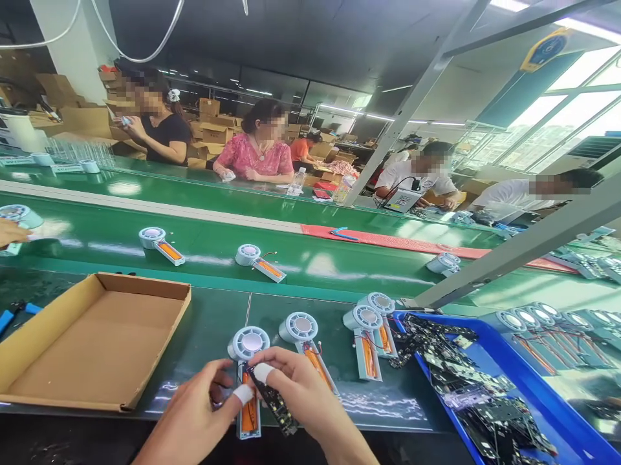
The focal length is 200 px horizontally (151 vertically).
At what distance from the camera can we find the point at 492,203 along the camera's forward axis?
1680 millimetres

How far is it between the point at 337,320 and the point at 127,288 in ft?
1.462

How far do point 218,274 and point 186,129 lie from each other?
1.319 metres

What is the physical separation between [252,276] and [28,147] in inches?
52.27

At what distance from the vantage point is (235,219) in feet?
2.332

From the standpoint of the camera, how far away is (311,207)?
3.903 ft

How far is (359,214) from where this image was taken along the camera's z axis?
4.301 feet

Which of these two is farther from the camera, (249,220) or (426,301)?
(249,220)

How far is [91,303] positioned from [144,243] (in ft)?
0.689

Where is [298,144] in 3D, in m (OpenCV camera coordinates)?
(-0.192, -1.654, 2.908)

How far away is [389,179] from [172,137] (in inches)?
61.81

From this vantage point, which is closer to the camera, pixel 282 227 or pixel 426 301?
pixel 426 301

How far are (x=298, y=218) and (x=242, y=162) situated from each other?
21.61 inches

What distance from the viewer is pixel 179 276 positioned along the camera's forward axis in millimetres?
426

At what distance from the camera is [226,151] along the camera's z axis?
1.095m

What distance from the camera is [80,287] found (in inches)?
10.64

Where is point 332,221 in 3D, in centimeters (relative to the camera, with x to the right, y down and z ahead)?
(13.0, -9.2, 138.8)

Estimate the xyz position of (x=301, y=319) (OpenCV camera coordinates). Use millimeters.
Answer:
(-19, 209, 370)

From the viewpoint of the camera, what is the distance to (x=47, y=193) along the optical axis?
0.510 m

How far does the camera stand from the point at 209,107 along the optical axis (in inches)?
148.69
